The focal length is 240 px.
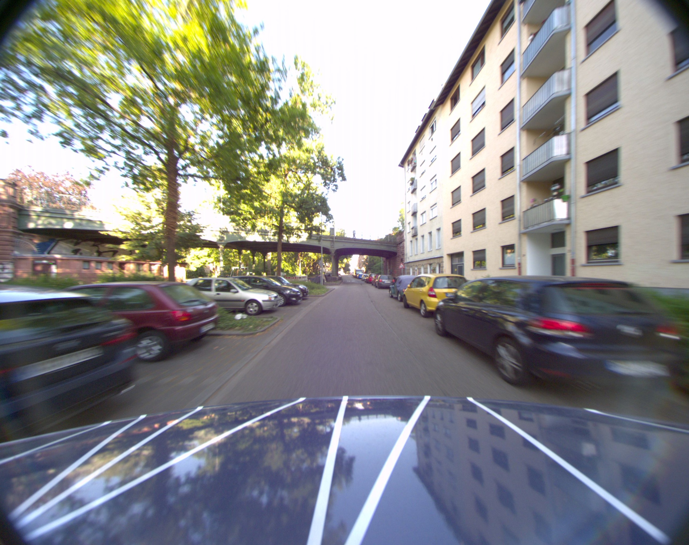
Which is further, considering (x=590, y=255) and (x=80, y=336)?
(x=590, y=255)

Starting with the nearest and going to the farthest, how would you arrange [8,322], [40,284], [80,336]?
[8,322] → [80,336] → [40,284]

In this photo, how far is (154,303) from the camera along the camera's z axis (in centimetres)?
420

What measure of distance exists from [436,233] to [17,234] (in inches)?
1291

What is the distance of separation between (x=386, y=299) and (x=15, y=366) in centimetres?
1468

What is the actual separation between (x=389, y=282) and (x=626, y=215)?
17.2 m

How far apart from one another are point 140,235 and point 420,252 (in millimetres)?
25679

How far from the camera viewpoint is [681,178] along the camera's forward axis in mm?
6870

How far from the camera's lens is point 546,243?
12.5 metres

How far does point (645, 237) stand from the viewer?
7.70 meters

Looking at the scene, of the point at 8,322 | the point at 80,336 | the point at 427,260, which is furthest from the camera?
the point at 427,260

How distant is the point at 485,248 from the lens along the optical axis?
16091 mm

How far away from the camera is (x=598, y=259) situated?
9.95 meters

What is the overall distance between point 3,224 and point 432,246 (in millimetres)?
33622

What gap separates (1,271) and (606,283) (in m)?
33.2

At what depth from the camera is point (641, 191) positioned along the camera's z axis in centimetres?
778

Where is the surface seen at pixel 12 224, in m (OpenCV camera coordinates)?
(-22.56, -3.44, 16.35)

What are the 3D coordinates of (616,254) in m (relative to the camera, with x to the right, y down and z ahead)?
(9.77, -0.76, 8.75)

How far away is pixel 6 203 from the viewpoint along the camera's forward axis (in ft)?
52.5

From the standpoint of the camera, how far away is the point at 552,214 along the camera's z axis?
414 inches

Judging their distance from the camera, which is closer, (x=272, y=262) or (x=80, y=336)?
(x=80, y=336)

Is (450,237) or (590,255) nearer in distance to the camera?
(590,255)

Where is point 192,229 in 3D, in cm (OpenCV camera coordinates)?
(-932, -274, 1467)
